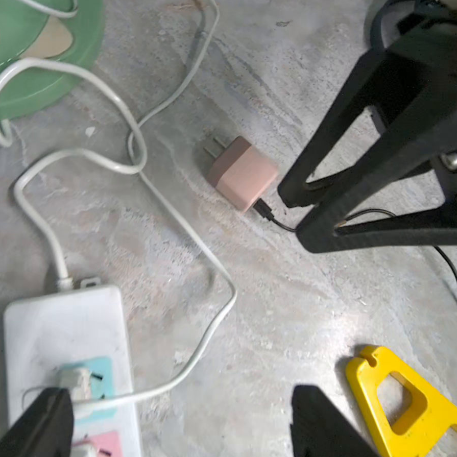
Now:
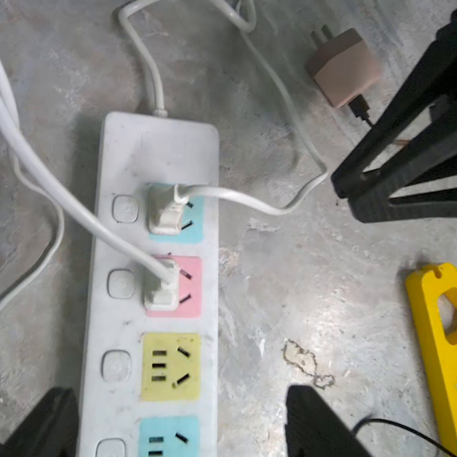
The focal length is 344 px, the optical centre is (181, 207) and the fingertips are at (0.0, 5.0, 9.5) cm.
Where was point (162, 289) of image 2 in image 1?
out of view
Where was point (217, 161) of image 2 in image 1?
[122, 322]
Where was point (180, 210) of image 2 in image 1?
[88, 388]
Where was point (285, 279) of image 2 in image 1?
[219, 406]
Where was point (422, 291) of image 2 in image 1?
[359, 384]
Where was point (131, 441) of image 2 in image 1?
out of view
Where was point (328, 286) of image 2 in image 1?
[265, 401]
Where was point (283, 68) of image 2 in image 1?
[185, 186]
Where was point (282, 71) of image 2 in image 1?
[184, 190]
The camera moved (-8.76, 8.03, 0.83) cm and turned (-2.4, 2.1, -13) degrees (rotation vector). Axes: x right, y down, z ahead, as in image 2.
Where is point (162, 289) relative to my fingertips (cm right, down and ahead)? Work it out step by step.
Match in image 1: out of view, so can't triangulate
Depth by eye ≈ 19.0 cm
Right of the camera ≈ -1.0 cm
Down from the camera ≈ 4.3 cm
Offset = (right, down, depth) - fingertips = (-1.0, 4.3, 19.0) - (0.0, 5.0, 9.5) = (-1.0, -0.7, 9.5) cm
Between the fingers? no
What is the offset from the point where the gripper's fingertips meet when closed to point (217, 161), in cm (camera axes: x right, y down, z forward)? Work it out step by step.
Match in image 1: (122, 322)
Lens distortion: small
With the camera's turn undone = (122, 322) rotated by (2.4, -2.1, 13) degrees = (87, 290)
Shift in x = 87 - 217 = -130 px
Pixels from centre = 87 - 181 = -94 px
Depth = (focal length * move right - pixels from centre * move ahead) / shift = (344 * (-8.76) - (-94) * 0.83) / (-130) = (-3013.44 - (-78.02)) / (-130) = -2935.42 / (-130) = 22.6 cm
Right of the camera ≈ 2.4 cm
Down from the camera ≈ -2.8 cm
Offset = (right, down, depth) - fingertips = (2.4, -2.8, 22.6) - (0.0, 5.0, 9.5) = (2.4, -7.8, 13.1) cm
Between the fingers? no
